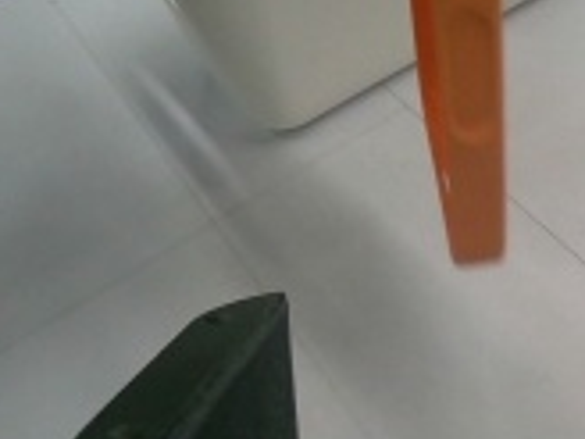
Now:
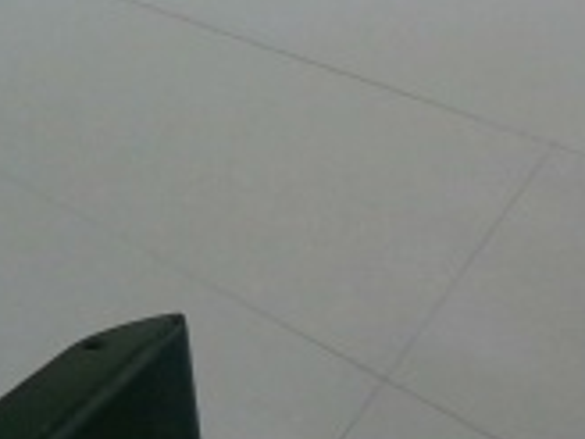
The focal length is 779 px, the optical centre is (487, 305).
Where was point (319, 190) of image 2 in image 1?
out of view
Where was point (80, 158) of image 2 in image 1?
out of view
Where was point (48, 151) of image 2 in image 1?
[433, 435]
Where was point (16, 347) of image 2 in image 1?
out of view
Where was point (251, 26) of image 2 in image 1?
out of view
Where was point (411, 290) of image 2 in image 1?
out of view
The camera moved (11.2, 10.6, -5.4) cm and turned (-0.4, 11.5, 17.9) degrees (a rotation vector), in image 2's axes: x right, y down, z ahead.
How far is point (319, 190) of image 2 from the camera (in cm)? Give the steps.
In image 1: out of view, so can't triangulate
Depth by eye ≈ 25.4 cm
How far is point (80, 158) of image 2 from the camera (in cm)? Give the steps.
In image 1: out of view, so can't triangulate
Depth by eye ≈ 28.0 cm
